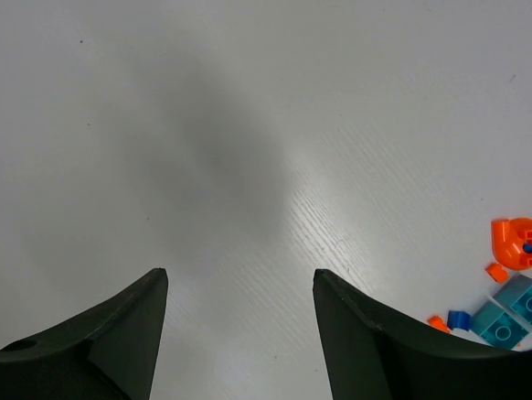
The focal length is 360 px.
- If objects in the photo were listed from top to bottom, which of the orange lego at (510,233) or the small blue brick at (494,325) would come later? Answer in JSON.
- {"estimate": "the small blue brick"}
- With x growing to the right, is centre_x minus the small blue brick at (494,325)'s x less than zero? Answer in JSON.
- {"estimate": "yes"}
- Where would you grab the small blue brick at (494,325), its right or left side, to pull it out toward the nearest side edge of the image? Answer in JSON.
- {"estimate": "right"}
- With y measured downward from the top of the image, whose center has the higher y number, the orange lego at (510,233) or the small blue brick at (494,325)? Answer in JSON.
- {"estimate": "the small blue brick"}
